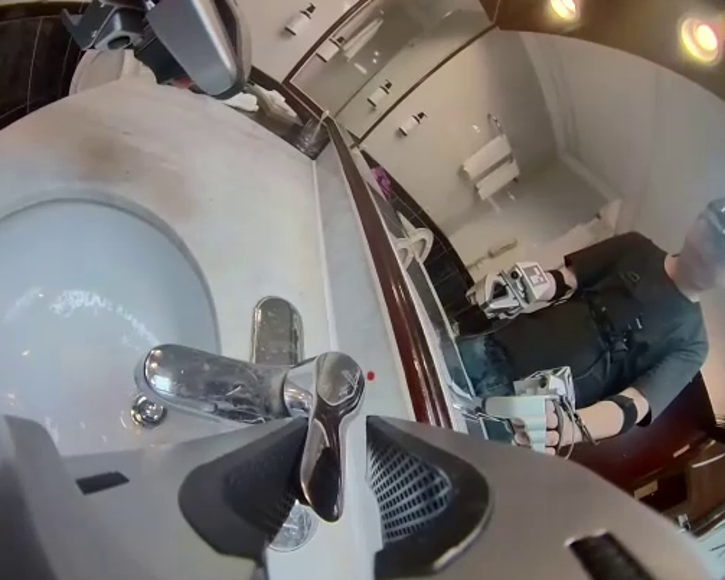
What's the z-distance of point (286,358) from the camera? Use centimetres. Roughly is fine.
Somewhere near 23 centimetres.
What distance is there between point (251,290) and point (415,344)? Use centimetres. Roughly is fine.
The distance is about 20 centimetres.
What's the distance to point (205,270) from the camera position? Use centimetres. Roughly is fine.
22 centimetres, roughly.
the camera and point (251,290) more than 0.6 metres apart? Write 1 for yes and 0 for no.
0
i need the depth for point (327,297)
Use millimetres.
Estimated at 348 millimetres.
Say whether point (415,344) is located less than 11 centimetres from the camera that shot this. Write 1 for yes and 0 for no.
0
